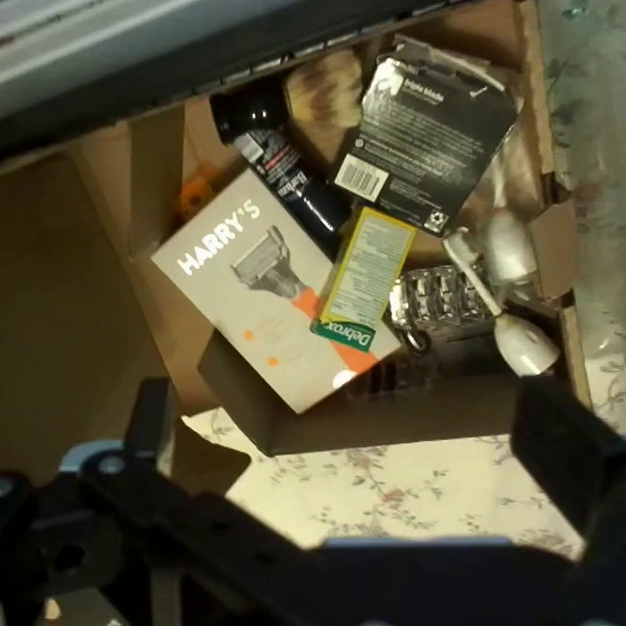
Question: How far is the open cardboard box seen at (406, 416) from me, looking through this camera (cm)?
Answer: Approximately 49.9 centimetres.

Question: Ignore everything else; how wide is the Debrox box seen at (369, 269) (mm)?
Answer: Approximately 47 millimetres.

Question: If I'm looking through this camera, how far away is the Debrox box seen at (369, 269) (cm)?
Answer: Approximately 47.6 centimetres.

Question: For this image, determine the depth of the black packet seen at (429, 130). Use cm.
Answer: Approximately 43.2 centimetres.

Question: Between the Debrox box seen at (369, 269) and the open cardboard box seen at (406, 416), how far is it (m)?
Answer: Approximately 0.121 metres.

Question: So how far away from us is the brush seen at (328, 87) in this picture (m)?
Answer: Approximately 0.427 metres.

